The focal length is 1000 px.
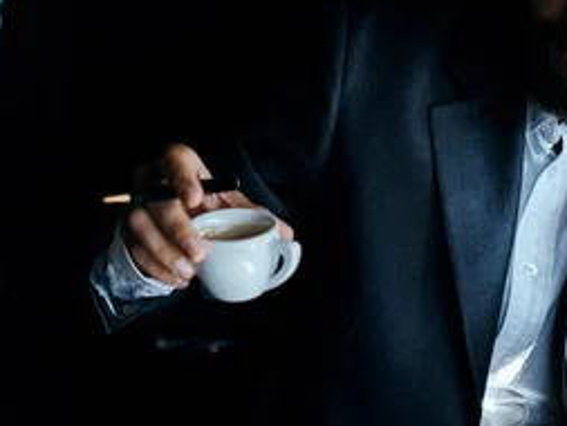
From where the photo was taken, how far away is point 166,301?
1282 millimetres

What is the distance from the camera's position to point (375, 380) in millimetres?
1290

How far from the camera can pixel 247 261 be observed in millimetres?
974

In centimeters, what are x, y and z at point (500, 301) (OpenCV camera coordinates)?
(28, 11, 129)

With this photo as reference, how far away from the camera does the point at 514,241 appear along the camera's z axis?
1.30 m

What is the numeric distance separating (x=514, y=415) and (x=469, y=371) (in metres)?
0.17

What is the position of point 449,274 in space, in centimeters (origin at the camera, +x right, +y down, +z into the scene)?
(21, 8, 128)

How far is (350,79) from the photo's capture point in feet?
4.30

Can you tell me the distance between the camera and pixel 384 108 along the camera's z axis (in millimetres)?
1299

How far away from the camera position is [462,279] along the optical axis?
4.14ft

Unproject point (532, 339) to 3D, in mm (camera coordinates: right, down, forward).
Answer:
(333, 171, 1350)

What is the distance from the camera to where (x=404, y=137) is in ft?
4.24

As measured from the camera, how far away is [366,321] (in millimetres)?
1284
